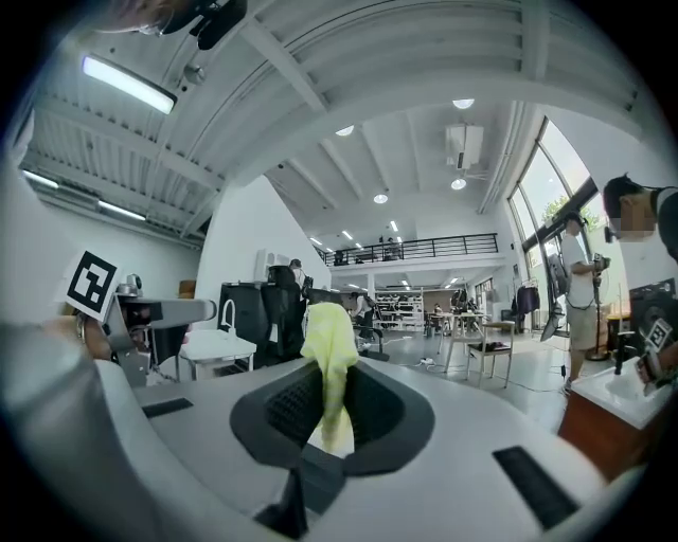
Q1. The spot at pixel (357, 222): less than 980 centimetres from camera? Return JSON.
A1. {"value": true}

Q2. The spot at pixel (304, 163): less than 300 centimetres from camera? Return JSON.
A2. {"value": false}

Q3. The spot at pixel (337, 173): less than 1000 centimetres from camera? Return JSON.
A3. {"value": true}

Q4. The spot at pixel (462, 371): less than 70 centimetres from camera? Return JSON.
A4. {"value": false}

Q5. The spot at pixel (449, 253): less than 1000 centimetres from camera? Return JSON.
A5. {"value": true}

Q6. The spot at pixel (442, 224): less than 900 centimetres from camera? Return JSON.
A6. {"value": true}

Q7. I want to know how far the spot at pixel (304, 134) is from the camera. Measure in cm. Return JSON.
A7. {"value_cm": 117}

